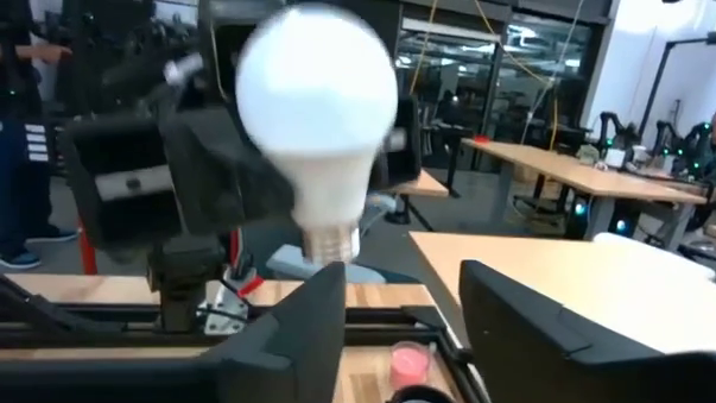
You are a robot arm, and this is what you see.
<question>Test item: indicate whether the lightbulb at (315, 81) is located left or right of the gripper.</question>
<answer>left</answer>
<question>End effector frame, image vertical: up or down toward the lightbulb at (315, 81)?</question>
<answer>up</answer>
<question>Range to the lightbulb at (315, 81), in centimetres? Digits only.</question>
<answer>11.9</answer>
